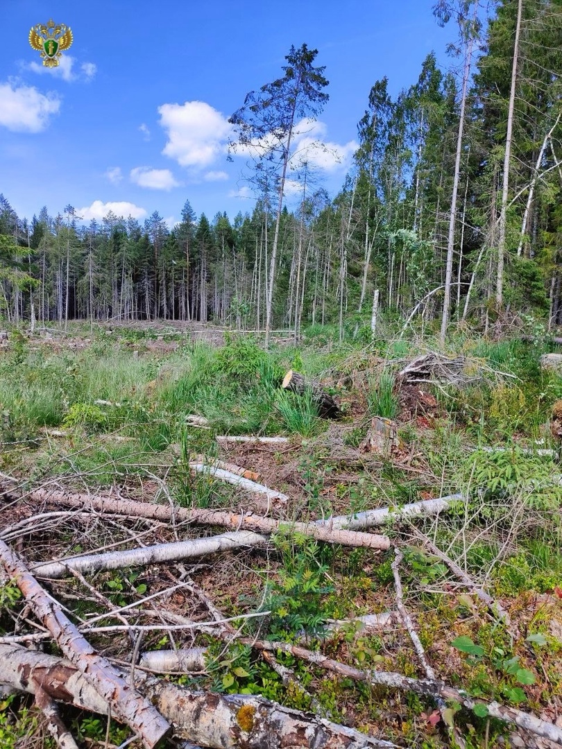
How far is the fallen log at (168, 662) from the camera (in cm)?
175.5
